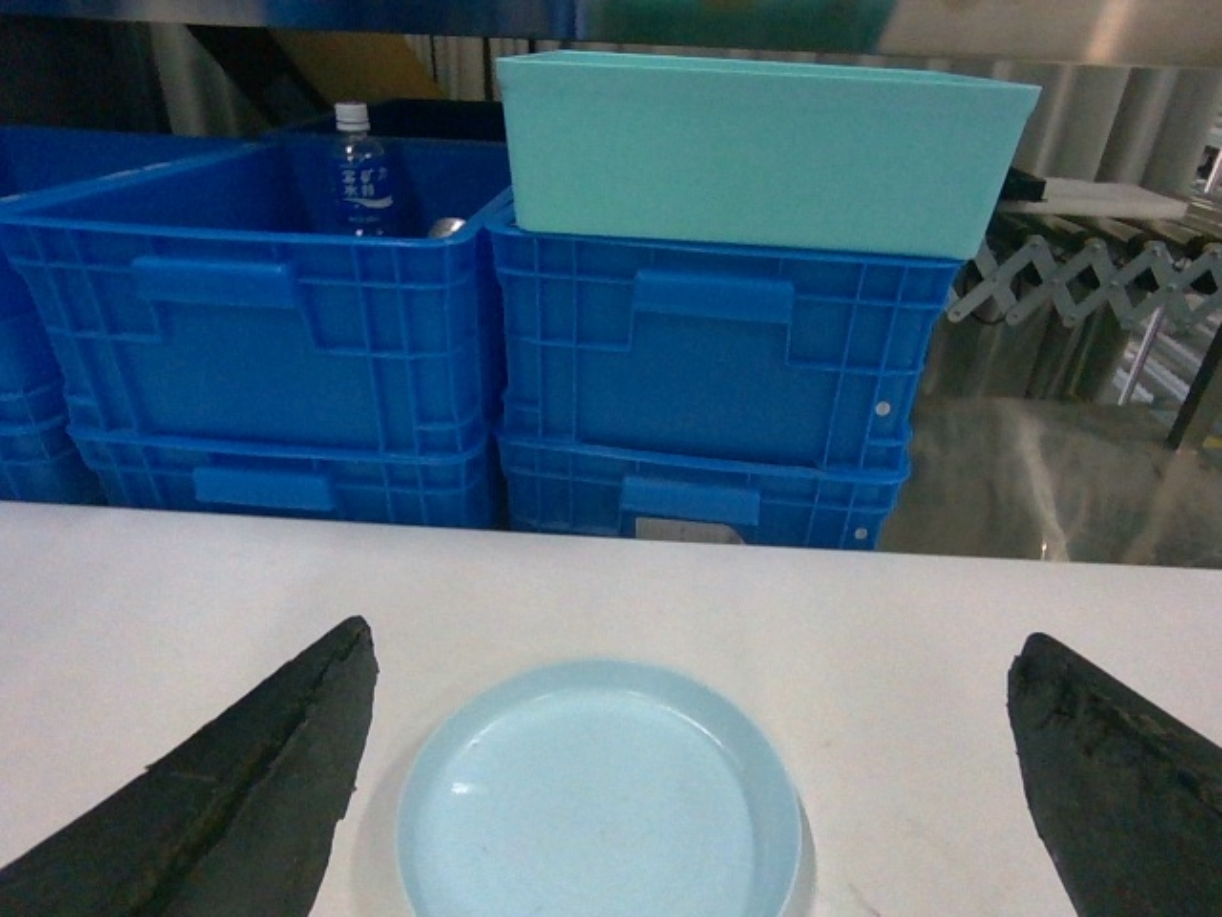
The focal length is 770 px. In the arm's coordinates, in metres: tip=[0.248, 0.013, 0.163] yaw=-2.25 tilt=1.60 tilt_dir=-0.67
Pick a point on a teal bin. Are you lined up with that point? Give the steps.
Teal bin: at (753, 142)
Spot straight below the gripper: below the image
Offset right in the image ≈ 0.060 m
Offset up in the image ≈ 0.420 m
Image right, in the arm's axes = (cos(yaw), sin(yaw)) = (cos(-2.25), sin(-2.25)) = (-0.628, -0.778)
Image up, in the arm's axes = (-sin(yaw), cos(yaw)) = (0.778, -0.628)
Move = offset right * image right + offset up * image up = 0.060 * (-0.628, -0.778) + 0.420 * (0.778, -0.628) = (0.289, -0.310) m
Goal = tip + move = (0.248, 0.013) + (0.289, -0.310) = (0.537, -0.297) m
Length of the move = sqrt(0.289^2 + (-0.310)^2) = 0.424 m
Lined up (within 0.02 m)? 0.424 >= 0.02, so no
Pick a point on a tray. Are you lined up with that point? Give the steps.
Tray: at (600, 803)
Spot straight below the gripper: below the image
Offset right in the image ≈ -0.014 m
Offset up in the image ≈ 0.173 m
Image right, in the arm's axes = (cos(yaw), sin(yaw)) = (cos(-2.25), sin(-2.25)) = (-0.628, -0.778)
Image up, in the arm's axes = (-sin(yaw), cos(yaw)) = (0.778, -0.628)
Move = offset right * image right + offset up * image up = -0.014 * (-0.628, -0.778) + 0.173 * (0.778, -0.628) = (0.143, -0.098) m
Goal = tip + move = (0.248, 0.013) + (0.143, -0.098) = (0.391, -0.085) m
Length of the move = sqrt(0.143^2 + (-0.098)^2) = 0.173 m
Lined up (within 0.02 m)? 0.173 >= 0.02, so no
